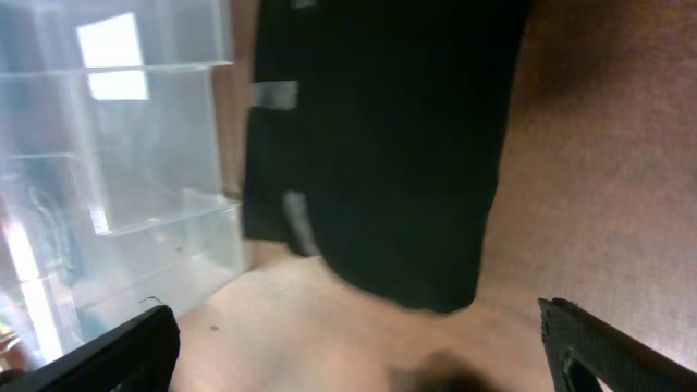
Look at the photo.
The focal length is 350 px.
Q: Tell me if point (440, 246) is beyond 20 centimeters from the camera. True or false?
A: False.
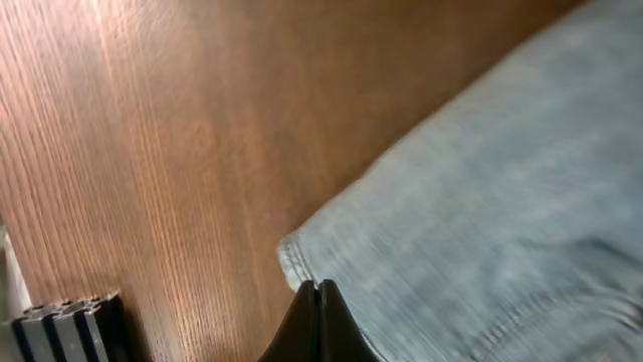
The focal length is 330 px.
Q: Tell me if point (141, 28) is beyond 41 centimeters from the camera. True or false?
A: False.
